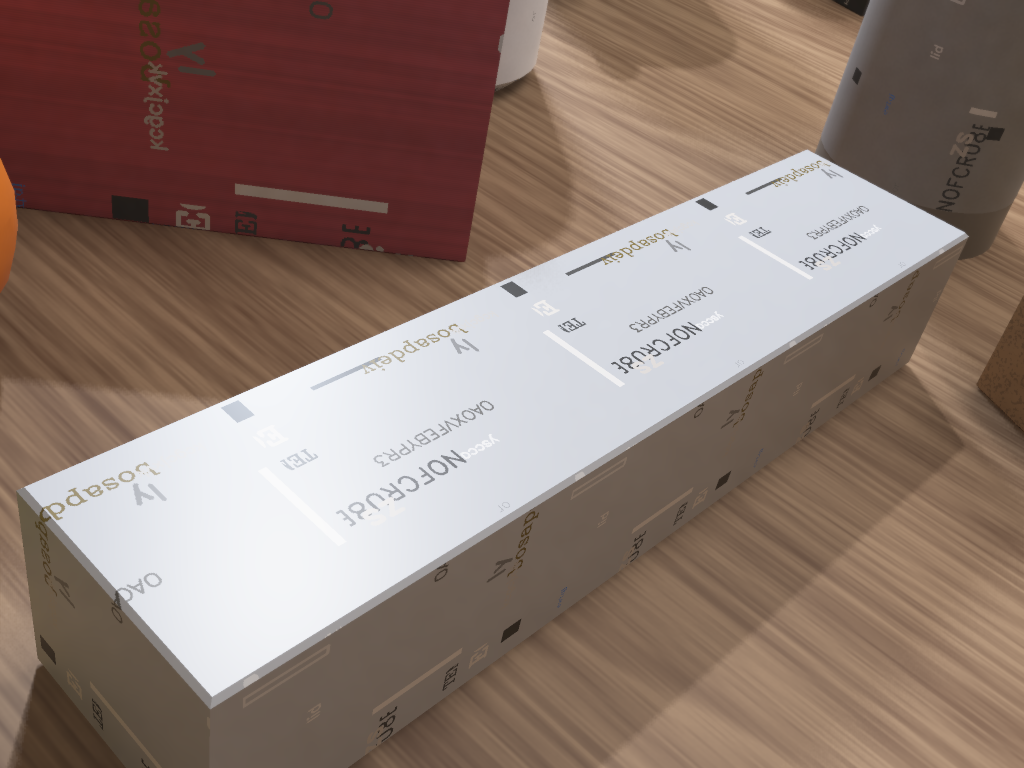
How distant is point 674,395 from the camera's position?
0.192 m

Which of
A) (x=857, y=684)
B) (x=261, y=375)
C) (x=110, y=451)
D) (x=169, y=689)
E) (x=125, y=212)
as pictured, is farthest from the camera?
(x=125, y=212)

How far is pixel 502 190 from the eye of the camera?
31.0 cm

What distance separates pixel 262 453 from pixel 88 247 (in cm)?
11.7

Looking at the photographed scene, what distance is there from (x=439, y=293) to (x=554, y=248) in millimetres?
38

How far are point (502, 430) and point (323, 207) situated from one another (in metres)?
0.110

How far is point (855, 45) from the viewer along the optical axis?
0.317 m

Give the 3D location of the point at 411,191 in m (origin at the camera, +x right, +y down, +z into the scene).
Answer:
(-0.023, -0.044, 0.266)

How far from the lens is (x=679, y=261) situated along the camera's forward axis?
0.225 metres

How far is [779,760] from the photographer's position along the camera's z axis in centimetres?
18.4

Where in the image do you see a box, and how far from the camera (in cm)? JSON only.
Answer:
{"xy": [462, 473], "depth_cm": 16.9}

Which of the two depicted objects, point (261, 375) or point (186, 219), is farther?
point (186, 219)

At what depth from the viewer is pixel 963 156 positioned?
0.986ft

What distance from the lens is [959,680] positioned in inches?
7.98

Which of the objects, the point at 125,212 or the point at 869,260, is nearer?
the point at 869,260

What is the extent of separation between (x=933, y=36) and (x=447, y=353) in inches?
6.72

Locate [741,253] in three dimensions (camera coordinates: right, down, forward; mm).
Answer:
(45, -26, 231)

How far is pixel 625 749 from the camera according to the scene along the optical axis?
0.180 metres
